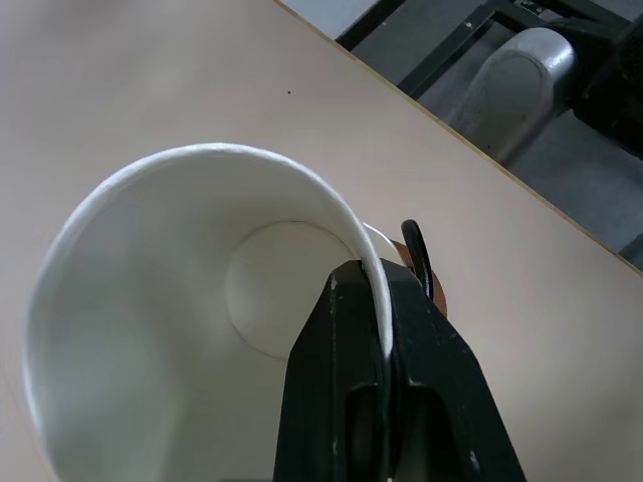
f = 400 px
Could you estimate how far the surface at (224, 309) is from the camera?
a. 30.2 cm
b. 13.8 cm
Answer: b
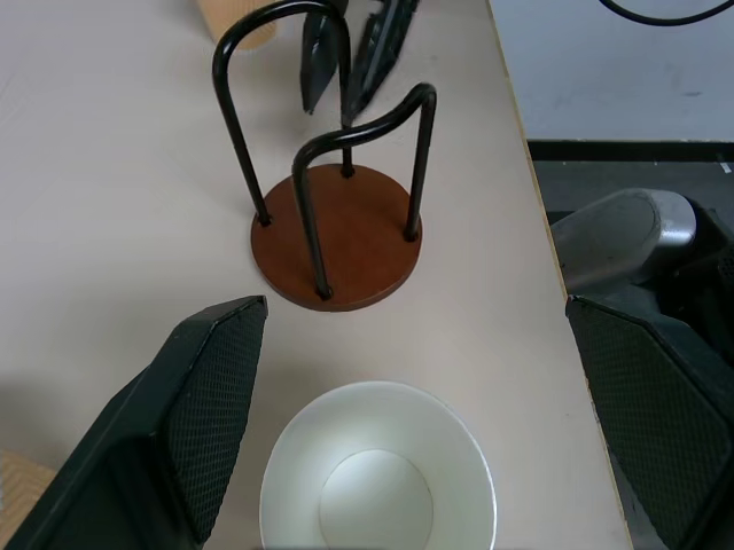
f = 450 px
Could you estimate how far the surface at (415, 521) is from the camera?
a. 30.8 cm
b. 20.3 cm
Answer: b
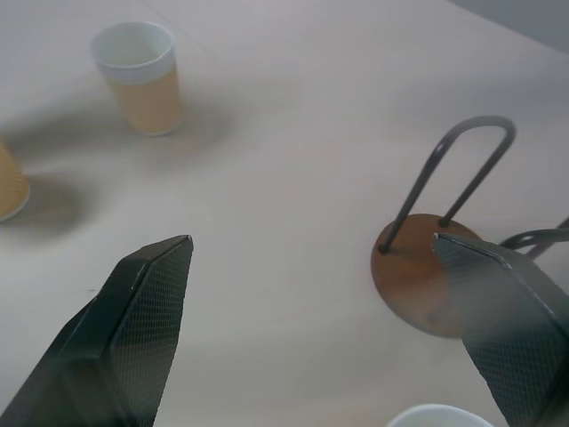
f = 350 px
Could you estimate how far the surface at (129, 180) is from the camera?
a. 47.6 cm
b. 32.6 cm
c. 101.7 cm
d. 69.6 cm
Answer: b
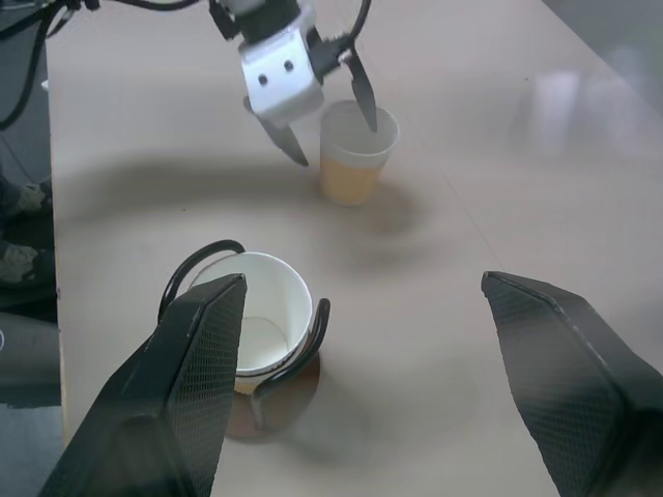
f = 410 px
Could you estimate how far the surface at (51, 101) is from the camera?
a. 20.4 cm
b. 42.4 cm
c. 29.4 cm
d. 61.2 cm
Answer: b
